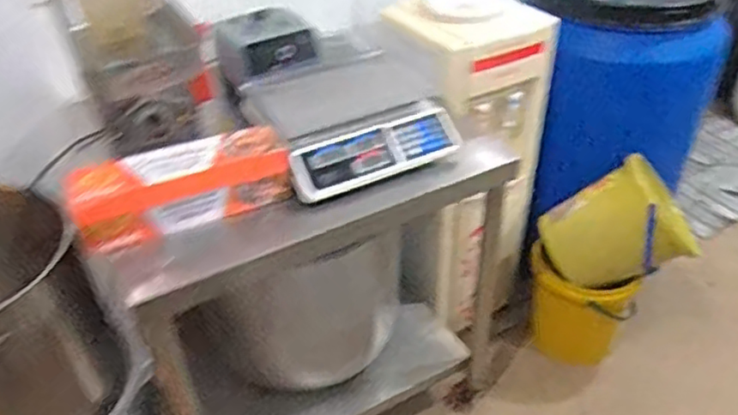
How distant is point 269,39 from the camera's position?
1.395 metres

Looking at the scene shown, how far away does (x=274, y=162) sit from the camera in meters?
1.105

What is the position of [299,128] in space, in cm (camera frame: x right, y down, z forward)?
(-14.5, -16.5, 131.4)

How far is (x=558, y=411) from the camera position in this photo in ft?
5.613

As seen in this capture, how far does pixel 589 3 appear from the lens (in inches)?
65.43

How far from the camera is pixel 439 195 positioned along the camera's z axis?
1208 mm

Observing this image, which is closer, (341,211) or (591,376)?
(341,211)

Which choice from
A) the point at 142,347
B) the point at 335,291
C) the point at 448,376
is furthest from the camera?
the point at 448,376

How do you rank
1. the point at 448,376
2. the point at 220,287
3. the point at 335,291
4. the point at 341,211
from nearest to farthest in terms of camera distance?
the point at 220,287, the point at 341,211, the point at 335,291, the point at 448,376

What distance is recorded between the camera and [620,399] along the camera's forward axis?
68.72 inches

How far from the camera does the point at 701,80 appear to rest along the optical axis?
1617 millimetres

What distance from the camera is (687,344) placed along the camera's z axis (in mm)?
2022

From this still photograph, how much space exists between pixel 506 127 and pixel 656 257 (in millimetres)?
507

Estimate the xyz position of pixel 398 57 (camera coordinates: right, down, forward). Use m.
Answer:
(0.063, -0.319, 1.339)

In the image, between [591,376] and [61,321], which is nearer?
[61,321]

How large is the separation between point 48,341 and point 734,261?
2.194 m

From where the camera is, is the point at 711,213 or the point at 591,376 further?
the point at 711,213

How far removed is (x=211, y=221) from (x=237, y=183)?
0.082m

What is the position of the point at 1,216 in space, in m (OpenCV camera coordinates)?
(-0.709, 0.017, 1.219)

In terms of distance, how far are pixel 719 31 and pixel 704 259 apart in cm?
101.5

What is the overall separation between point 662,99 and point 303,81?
950 mm

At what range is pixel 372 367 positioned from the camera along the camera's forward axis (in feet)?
5.302

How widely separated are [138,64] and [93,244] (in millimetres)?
302
